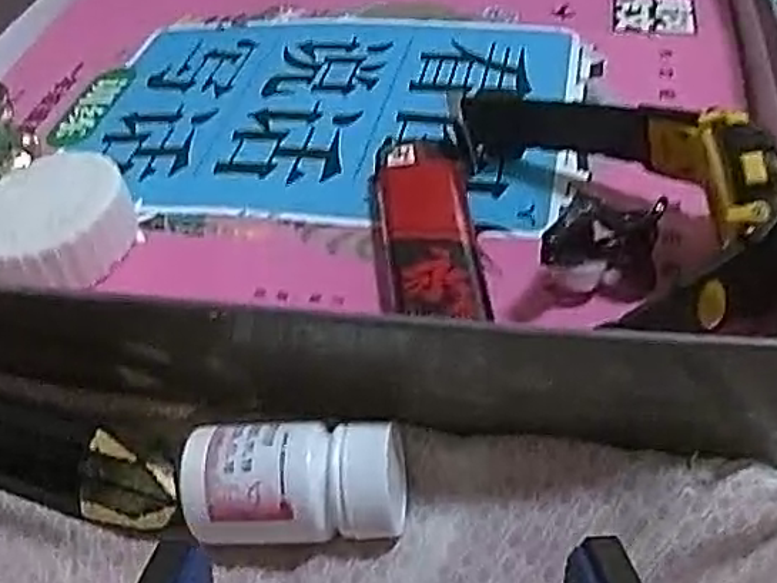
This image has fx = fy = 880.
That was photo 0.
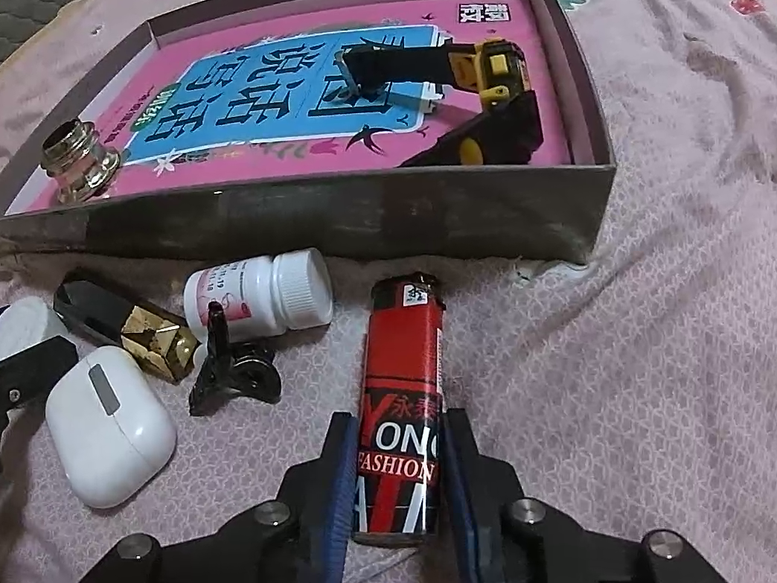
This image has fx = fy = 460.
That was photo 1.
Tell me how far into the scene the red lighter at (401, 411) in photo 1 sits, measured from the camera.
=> 11.2 centimeters
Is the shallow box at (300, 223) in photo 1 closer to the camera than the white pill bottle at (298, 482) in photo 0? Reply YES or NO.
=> YES
